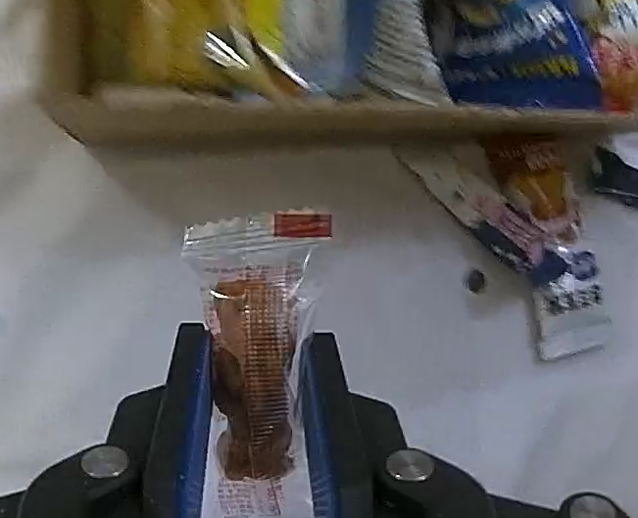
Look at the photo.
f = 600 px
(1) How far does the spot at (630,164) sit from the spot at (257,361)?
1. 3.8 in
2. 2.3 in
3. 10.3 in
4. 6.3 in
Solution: 3
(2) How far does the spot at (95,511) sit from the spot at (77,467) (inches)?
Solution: 0.3 in
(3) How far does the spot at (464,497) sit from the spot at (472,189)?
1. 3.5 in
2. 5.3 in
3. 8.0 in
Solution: 3
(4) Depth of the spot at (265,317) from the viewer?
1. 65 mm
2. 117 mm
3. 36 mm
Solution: 2
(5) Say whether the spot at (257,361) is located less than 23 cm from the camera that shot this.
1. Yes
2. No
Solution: 1
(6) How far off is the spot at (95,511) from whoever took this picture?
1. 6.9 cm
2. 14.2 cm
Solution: 1
